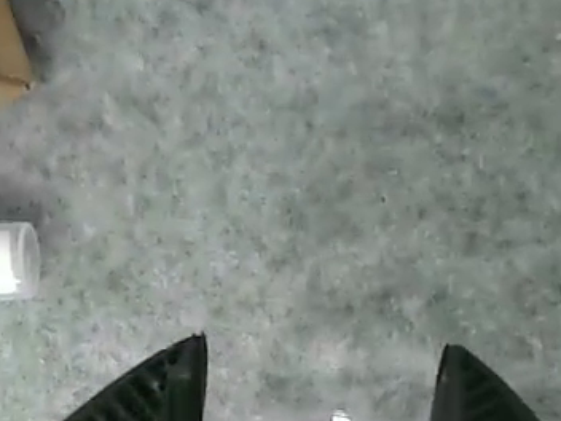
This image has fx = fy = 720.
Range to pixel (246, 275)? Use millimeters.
Roughly 158 millimeters from the viewpoint.

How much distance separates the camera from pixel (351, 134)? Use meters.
Its depth is about 0.153 meters.

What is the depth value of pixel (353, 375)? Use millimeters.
That's 152 millimeters.

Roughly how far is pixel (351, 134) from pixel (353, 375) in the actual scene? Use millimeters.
Somewhere around 51 millimeters.

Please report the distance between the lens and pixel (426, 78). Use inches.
Maybe 5.9 inches.

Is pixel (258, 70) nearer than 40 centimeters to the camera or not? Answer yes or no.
yes

